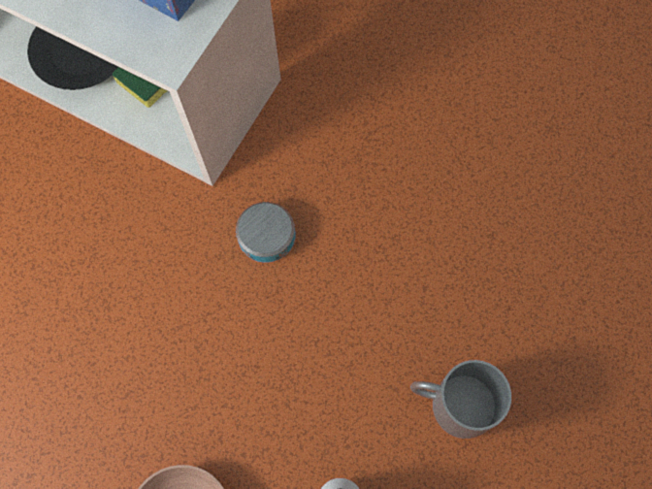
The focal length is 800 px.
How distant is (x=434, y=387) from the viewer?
3.350ft

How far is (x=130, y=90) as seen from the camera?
1239 millimetres

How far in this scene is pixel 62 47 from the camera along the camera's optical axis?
4.212ft

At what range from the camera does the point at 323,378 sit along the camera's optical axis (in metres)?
1.118

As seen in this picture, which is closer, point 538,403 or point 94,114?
point 538,403

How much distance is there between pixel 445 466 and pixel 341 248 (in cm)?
34.0

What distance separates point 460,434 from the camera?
1.052 m

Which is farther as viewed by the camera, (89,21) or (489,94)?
(489,94)

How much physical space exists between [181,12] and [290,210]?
34.5 cm

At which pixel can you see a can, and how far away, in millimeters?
[265,232], 1154 millimeters

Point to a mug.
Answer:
(469, 399)

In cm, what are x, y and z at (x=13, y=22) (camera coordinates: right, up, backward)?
(-50.7, 35.9, -130.5)

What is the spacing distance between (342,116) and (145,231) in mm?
351

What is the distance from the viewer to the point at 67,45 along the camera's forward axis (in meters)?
1.285

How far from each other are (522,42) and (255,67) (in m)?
0.449

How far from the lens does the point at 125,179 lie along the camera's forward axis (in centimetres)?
122.4

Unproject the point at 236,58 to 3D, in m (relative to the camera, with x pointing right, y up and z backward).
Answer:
(-0.120, 0.248, -1.070)

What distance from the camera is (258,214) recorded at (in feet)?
3.815

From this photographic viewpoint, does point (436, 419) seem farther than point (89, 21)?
Yes
